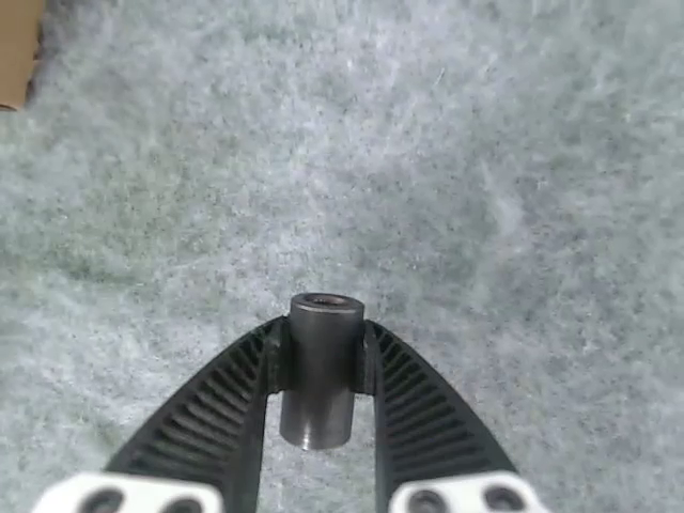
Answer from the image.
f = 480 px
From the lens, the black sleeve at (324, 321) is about 11.7 cm away.
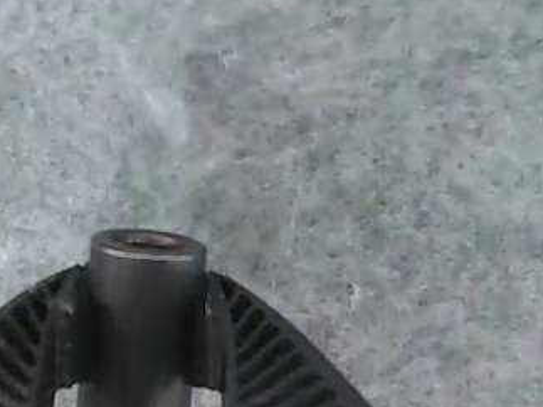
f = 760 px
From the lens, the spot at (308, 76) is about 15.0 cm away.
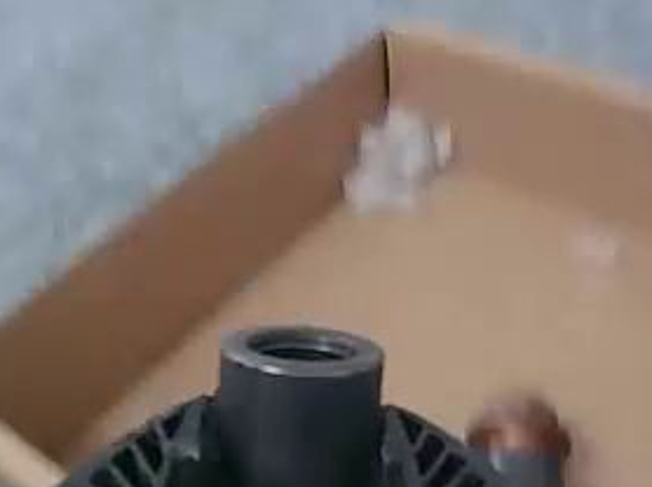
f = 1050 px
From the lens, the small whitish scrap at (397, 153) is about 28.3 cm away.
